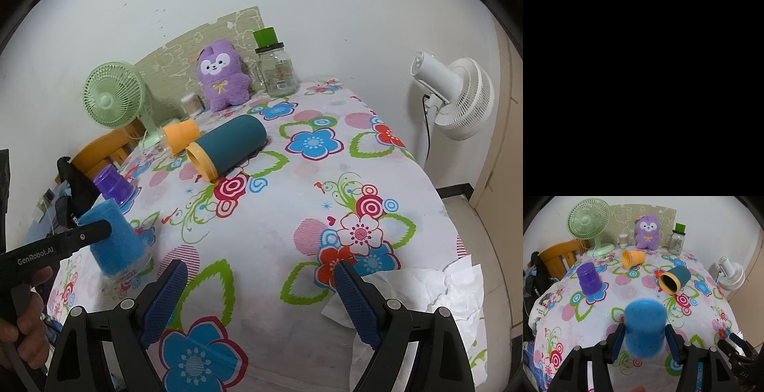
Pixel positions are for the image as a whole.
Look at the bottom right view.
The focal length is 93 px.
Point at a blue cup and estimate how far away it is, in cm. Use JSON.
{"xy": [645, 328], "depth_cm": 9.5}
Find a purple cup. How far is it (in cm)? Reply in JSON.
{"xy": [589, 280], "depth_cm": 20.6}
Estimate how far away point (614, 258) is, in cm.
38.4
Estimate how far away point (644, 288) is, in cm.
27.0
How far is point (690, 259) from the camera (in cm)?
45.4
